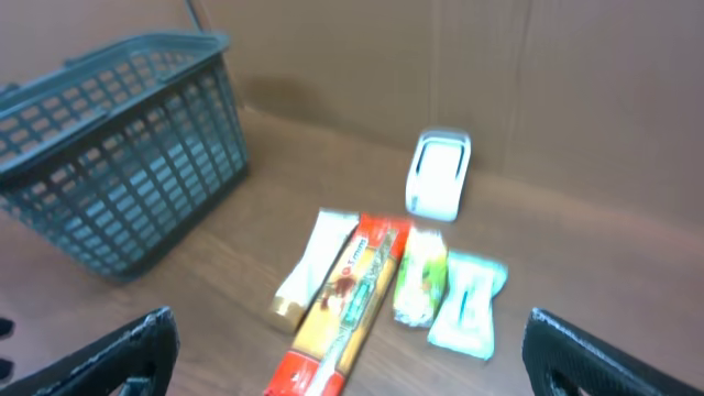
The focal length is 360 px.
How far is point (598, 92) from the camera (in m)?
0.500
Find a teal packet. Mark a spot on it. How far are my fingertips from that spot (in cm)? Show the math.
Where the fingertips would meet: pixel (348, 327), depth ≈ 9.5 cm
Teal packet: pixel (460, 333), depth ≈ 44.1 cm
Ahead = object depth - fingertip depth = 44.1 - 9.5 = 34.6 cm
Right of the fingertips ≈ 13.8 cm
Down from the fingertips ≈ 13.5 cm
Distance = √(ahead² + right² + down²) = √(34.6² + 13.8² + 13.5²) = 39.6 cm
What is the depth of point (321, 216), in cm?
61.2
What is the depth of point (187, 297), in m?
0.563
